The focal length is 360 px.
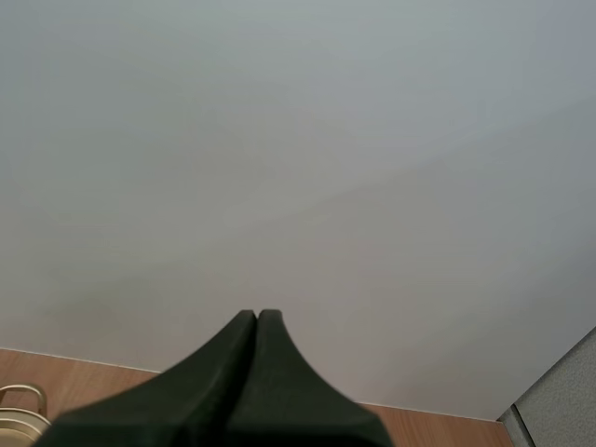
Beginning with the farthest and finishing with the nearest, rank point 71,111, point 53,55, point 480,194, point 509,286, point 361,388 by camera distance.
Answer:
1. point 361,388
2. point 509,286
3. point 480,194
4. point 71,111
5. point 53,55

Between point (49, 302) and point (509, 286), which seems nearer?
point (509, 286)

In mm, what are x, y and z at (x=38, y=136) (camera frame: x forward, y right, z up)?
(326, -239, 83)

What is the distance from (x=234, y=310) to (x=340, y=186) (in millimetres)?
220

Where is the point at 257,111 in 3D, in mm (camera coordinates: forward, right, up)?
(302, -36, 97)

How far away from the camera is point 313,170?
33.3cm

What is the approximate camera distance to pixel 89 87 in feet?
0.970

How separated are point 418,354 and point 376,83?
370 millimetres

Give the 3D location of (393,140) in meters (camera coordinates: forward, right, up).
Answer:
(0.313, 0.081, 0.076)

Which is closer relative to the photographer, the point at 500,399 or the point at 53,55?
the point at 53,55

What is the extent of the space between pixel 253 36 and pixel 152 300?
0.334 meters

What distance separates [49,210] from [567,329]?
0.623m

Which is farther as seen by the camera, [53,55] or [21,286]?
[21,286]

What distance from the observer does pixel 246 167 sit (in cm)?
33.5

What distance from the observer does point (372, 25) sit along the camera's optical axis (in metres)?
0.261

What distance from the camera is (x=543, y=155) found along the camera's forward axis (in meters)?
0.314

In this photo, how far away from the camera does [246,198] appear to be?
1.165 ft

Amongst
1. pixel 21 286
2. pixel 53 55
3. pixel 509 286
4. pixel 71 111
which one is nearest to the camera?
pixel 53 55

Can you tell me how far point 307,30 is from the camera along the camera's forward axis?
0.867 ft

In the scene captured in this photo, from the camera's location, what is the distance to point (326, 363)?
0.514 metres

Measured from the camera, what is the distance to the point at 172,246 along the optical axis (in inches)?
15.62

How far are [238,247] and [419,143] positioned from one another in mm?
210

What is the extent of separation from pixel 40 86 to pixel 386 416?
23.65 inches
